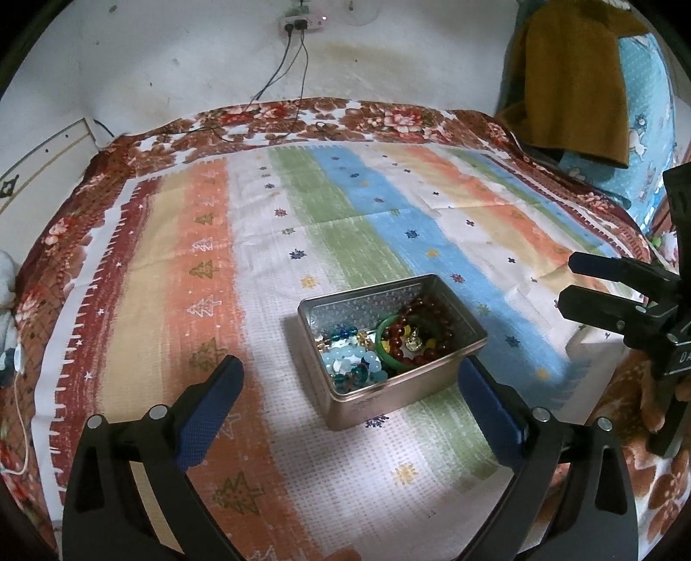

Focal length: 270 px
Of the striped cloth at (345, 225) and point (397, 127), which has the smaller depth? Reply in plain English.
That would be the striped cloth at (345, 225).

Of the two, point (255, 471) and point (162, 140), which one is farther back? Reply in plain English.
That would be point (162, 140).

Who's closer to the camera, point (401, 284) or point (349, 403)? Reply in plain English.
Looks like point (349, 403).

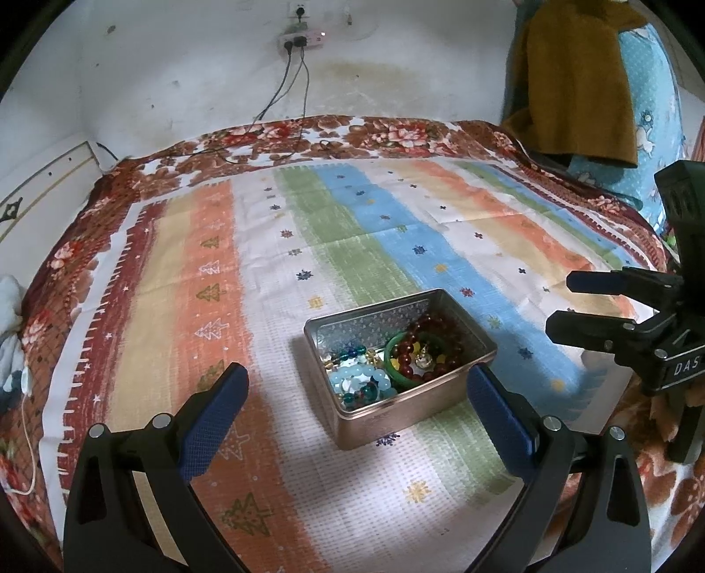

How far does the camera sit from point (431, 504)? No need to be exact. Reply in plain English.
16 cm, roughly.

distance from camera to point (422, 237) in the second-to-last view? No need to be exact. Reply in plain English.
Looks like 42 cm.

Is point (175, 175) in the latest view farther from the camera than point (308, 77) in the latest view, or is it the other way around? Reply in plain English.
Point (308, 77) in the latest view, it's more distant.

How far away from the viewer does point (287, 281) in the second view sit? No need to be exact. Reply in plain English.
Roughly 36 cm from the viewpoint.

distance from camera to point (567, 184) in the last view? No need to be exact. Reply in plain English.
Its depth is about 83 cm.

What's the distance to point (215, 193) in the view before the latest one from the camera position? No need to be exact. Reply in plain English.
It's roughly 47 cm from the lens.

